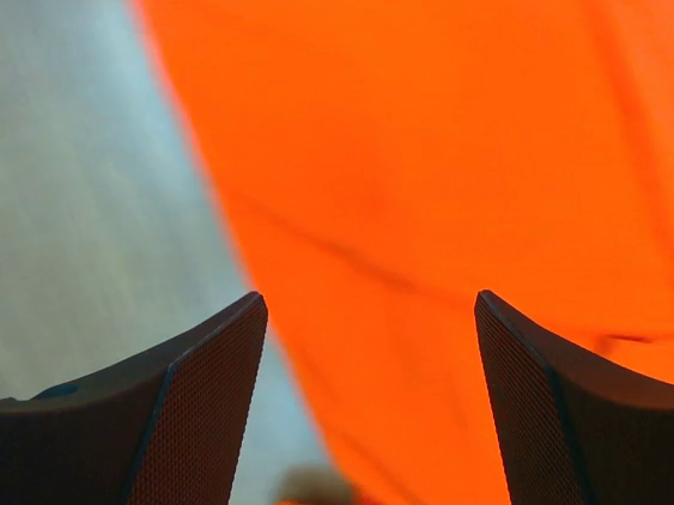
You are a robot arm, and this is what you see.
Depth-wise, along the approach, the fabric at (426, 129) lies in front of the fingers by 0.131 m.
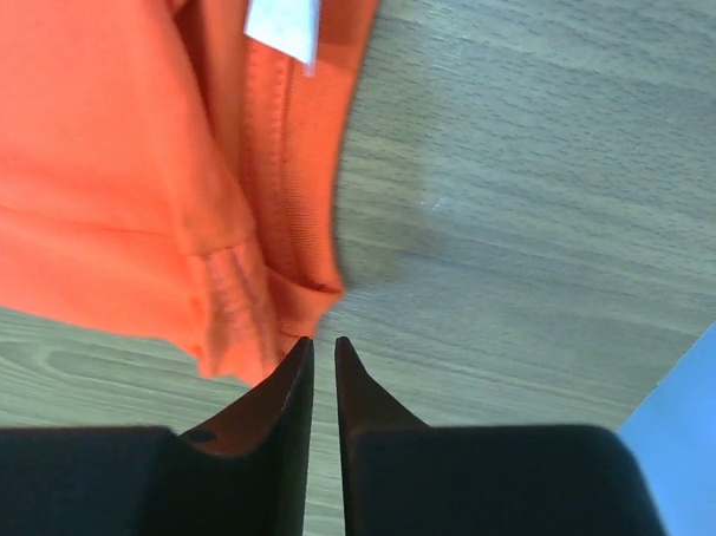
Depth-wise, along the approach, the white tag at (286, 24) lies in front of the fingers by 0.046 m.
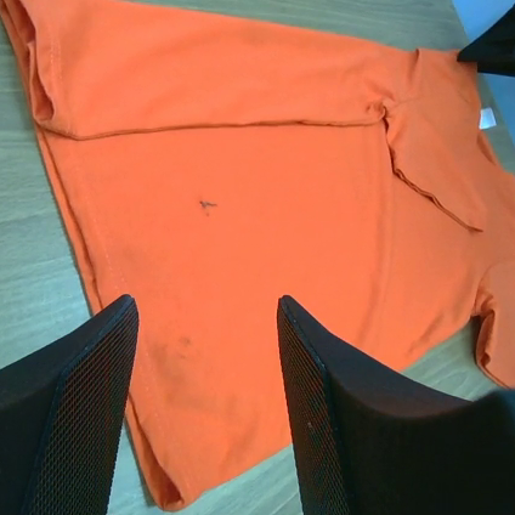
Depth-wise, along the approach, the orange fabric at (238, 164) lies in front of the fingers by 0.200 m.
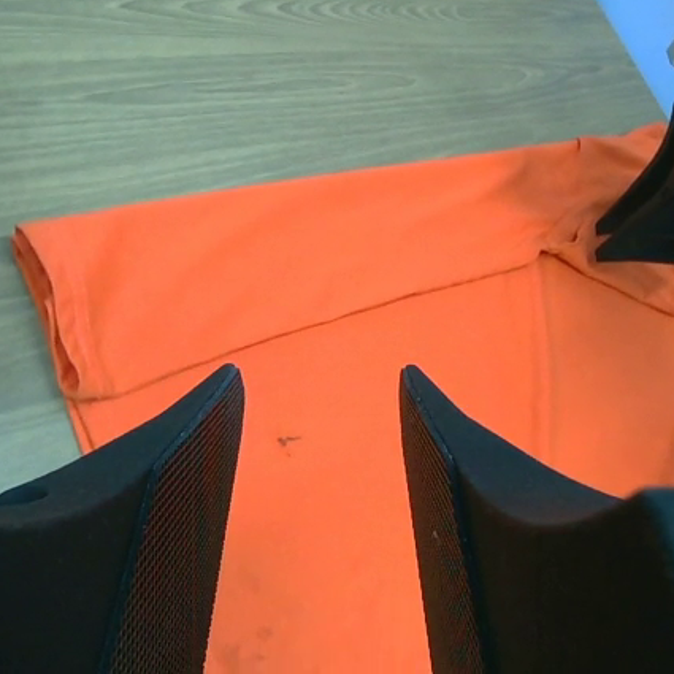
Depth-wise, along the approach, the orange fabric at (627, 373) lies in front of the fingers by 0.193 m.
